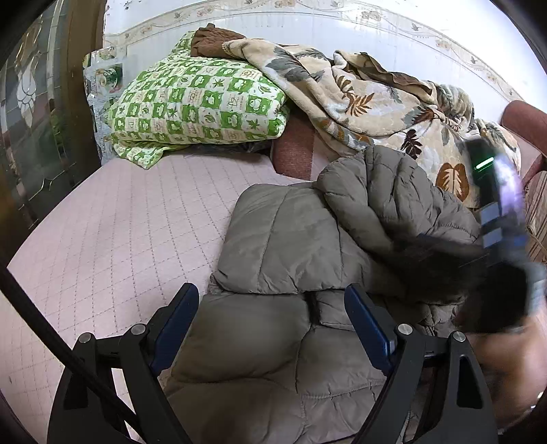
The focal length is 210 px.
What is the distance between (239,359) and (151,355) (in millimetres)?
105

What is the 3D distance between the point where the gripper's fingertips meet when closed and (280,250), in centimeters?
6.9

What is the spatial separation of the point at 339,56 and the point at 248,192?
0.557m

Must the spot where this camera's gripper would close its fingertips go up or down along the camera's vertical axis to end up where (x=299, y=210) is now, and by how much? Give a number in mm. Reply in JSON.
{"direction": "up", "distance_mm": 56}

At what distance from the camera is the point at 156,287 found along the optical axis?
0.219 metres

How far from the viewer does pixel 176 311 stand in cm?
8.4

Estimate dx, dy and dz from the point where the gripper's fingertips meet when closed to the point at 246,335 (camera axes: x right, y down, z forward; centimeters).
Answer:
(-2.1, 5.6, 3.1)

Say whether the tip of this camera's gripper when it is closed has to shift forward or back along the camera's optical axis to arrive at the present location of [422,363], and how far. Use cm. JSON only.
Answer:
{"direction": "back", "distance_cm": 8.4}

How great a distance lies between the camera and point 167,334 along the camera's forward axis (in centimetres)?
7.1

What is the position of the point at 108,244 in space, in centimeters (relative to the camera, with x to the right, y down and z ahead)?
(-26.2, 2.5, 26.1)

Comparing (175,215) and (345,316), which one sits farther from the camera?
(175,215)

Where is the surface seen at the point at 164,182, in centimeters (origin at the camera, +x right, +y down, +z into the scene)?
(-22.6, -9.6, 39.6)

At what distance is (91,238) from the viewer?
10.35 inches

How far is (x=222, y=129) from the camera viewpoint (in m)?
0.389

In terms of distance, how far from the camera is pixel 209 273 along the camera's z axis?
0.247 meters

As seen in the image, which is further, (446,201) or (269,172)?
(269,172)

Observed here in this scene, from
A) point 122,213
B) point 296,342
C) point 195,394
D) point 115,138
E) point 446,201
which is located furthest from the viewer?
point 115,138

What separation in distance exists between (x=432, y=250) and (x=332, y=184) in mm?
158

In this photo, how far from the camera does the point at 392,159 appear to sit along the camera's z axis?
265mm

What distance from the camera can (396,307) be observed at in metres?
0.169

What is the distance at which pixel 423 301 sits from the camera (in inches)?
6.60

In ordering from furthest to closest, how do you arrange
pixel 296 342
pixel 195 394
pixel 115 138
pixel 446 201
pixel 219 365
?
pixel 115 138 → pixel 446 201 → pixel 296 342 → pixel 219 365 → pixel 195 394

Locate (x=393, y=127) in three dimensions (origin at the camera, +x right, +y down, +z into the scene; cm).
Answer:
(27.7, -22.9, 38.2)

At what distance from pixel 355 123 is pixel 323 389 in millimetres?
457

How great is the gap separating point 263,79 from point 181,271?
0.383 metres

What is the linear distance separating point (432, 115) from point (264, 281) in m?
0.573

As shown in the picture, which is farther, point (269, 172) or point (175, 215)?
point (269, 172)
